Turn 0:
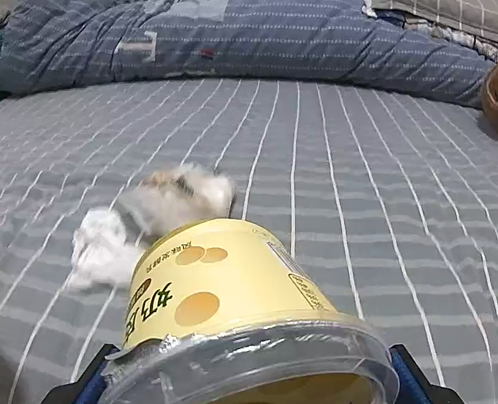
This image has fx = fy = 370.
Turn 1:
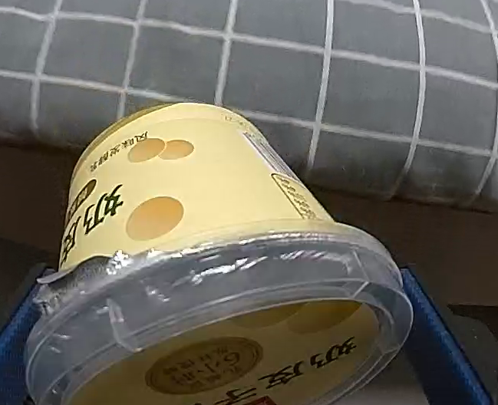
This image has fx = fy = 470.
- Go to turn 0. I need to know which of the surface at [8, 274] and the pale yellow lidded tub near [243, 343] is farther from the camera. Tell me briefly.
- Probably the surface at [8, 274].
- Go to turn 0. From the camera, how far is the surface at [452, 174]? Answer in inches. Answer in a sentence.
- The surface at [452, 174] sits about 18.9 inches away.
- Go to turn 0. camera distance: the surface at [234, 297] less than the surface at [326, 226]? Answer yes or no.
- Yes
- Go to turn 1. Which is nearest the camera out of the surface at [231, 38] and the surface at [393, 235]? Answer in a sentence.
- Pretty sure it's the surface at [231, 38].
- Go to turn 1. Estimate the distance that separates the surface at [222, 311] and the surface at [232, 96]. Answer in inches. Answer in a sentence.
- The distance is about 6.5 inches.
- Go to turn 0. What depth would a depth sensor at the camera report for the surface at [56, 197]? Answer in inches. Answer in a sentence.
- I'd estimate 16.5 inches.
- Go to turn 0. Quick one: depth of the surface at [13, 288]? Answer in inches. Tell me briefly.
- Estimated at 10.8 inches.
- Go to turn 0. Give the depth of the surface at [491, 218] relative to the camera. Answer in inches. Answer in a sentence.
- The camera is 15.0 inches from the surface at [491, 218].
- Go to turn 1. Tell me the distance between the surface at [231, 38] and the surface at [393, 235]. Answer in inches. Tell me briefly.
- ~7.1 inches
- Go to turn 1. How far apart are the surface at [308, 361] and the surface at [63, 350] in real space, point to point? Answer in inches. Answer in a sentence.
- I get 2.0 inches.
